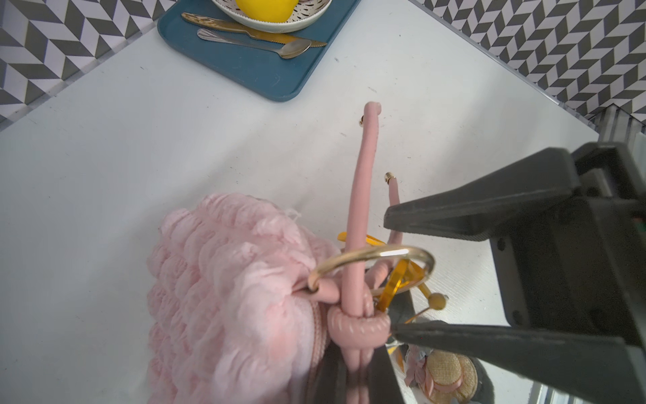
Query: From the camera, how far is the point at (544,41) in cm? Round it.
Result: 41 cm
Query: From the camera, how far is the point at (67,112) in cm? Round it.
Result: 30 cm
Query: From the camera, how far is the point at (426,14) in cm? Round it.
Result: 45 cm
